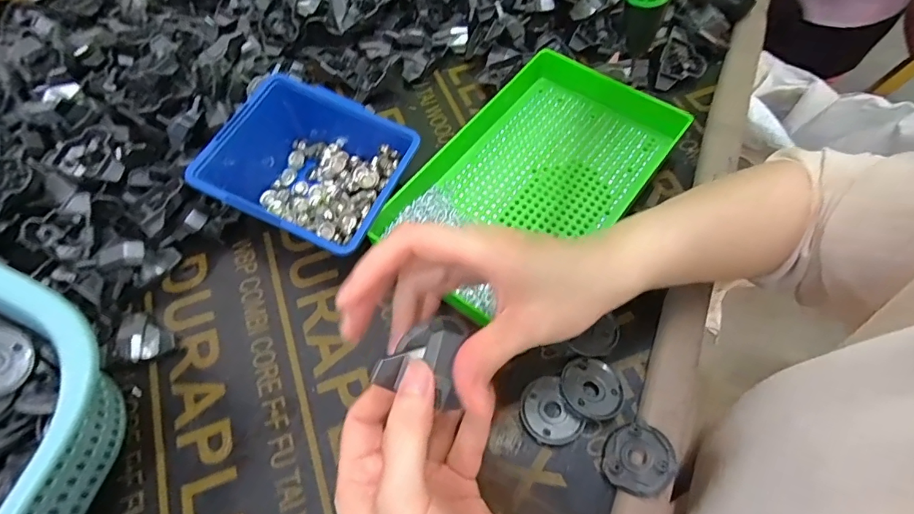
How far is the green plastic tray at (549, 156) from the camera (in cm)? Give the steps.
Edges: (368, 234), (691, 117)
True size ~ 28.3 cm
Size in pixels = sqrt((691 - 368)**2 + (234 - 117)**2) = 344 px
Focal length ~ 470 px
Distance from the camera = focal length * true size / size in pixels = 470 * 28.3 / 344 = 38.7 cm
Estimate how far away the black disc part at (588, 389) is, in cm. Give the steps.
Edges: (560, 389), (623, 389)
True size ~ 4.3 cm
Size in pixels = 623 - 560 = 63 px
Distance from the camera = focal length * true size / size in pixels = 470 * 4.3 / 63 = 32.1 cm
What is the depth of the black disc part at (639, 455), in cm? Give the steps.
Edges: (600, 465), (678, 465)
True size ~ 4.9 cm
Size in pixels = 678 - 600 = 78 px
Distance from the camera = focal length * true size / size in pixels = 470 * 4.9 / 78 = 29.5 cm
